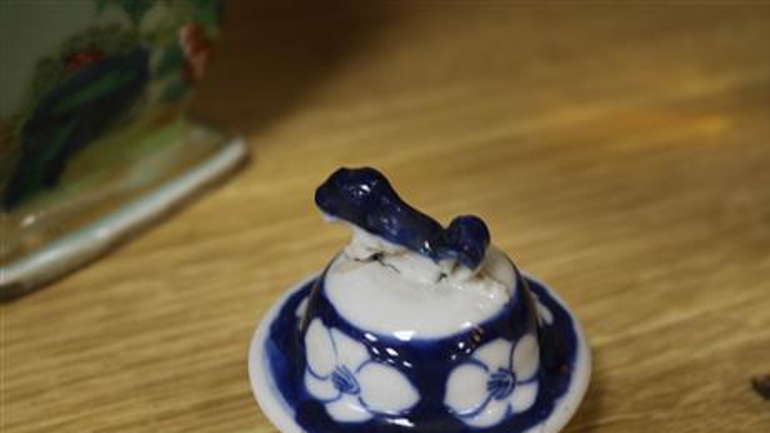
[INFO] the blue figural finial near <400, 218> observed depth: 333 mm
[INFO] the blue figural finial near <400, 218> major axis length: 31 mm
